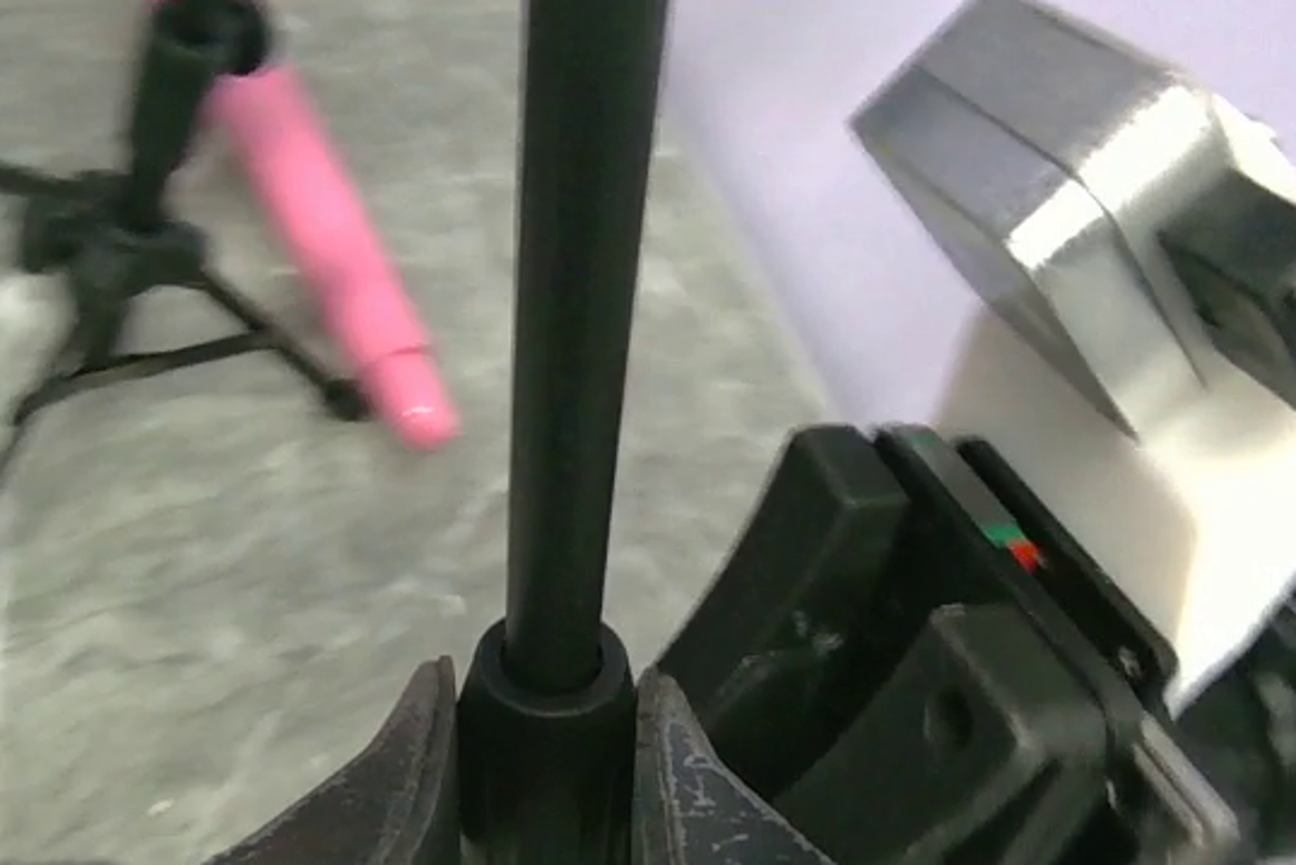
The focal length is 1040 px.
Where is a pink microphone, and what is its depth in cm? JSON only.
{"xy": [263, 109], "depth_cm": 40.8}
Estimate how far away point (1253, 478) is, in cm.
11.9
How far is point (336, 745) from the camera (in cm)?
35.9
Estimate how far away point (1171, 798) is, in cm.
12.2
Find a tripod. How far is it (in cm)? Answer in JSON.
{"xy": [99, 234], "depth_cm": 28.4}
